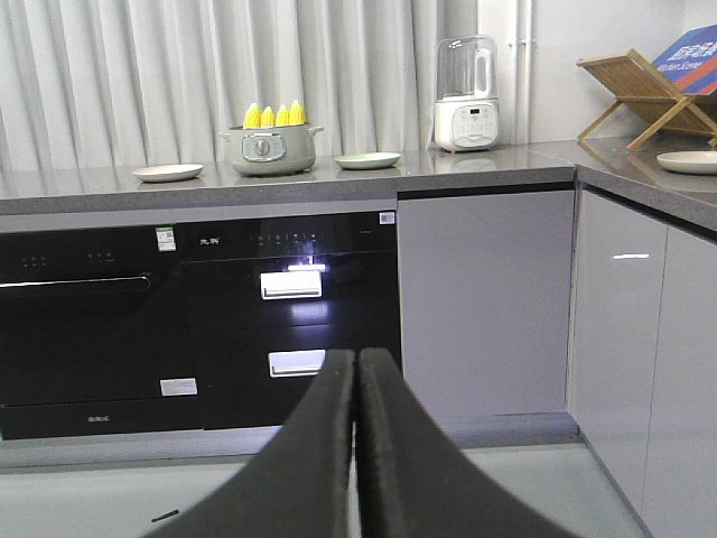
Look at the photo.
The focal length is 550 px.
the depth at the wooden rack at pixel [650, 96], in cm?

Around 165.7 cm.

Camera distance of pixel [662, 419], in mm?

Around 1092 mm.

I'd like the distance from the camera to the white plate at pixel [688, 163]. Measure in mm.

Around 1157 mm.

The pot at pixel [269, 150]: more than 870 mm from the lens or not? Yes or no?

Yes.

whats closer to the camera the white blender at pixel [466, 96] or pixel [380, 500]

Pixel [380, 500].

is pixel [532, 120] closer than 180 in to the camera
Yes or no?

Yes.

